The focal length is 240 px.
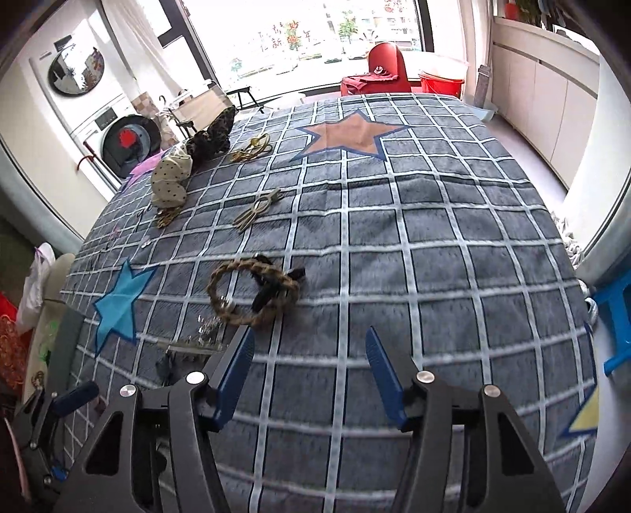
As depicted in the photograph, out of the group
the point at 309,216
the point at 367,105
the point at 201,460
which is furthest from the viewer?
the point at 367,105

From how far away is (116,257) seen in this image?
0.855ft

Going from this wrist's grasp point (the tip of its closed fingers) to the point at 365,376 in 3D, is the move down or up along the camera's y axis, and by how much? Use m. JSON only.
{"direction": "down", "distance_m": 0.022}

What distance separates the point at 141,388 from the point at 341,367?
0.162 m

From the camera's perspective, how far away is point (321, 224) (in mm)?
189

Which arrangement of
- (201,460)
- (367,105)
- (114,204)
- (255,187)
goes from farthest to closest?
(114,204)
(367,105)
(255,187)
(201,460)

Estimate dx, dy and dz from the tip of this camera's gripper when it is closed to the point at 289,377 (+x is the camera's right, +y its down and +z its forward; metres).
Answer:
(-0.012, 0.026, 0.002)

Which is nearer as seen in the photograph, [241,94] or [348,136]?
[348,136]

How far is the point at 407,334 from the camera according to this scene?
127 millimetres

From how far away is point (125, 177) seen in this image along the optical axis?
1255mm

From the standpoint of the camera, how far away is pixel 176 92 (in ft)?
4.416

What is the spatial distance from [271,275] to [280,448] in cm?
10.4

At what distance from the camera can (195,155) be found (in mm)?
300

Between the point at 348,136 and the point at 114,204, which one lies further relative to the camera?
the point at 114,204

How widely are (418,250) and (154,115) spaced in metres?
2.049

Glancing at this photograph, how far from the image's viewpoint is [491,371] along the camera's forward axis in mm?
100

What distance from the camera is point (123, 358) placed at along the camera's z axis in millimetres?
167

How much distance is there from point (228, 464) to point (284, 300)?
0.376 feet

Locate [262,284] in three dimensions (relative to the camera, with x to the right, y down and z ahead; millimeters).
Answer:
(-32, 10, 164)

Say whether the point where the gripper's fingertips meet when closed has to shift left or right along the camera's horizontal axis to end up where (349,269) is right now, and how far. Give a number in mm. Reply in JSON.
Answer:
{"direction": "right", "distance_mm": 26}

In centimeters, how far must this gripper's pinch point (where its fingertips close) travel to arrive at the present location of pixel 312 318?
2.0

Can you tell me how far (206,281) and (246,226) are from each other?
60 millimetres

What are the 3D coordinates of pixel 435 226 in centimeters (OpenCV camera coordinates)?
(9.4, -3.2, 16.1)

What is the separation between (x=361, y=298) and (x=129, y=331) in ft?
0.701

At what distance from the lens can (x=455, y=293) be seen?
13.1cm

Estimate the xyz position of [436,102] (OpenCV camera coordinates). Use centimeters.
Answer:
(20.6, -27.0, 28.2)
